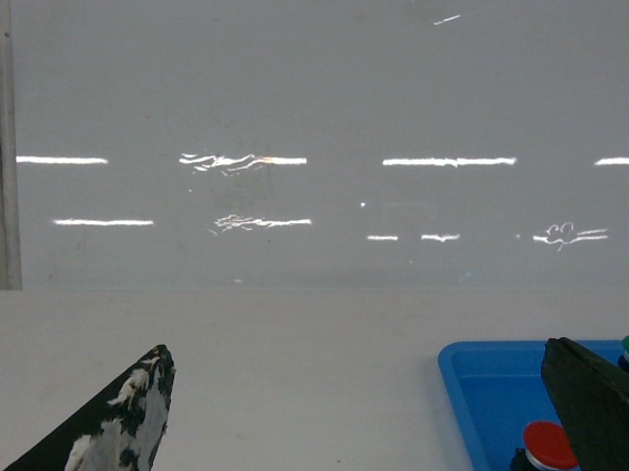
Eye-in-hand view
Question: right of the claw: the red button at (544, 461)?
Answer: Yep.

Question: How far must you still advance to be level with the red button at (544, 461)?
Answer: 4.6 inches.

Question: The red button at (544, 461): how far above or below the gripper axis, as the wrist camera sees it?
Answer: 8.1 inches down.

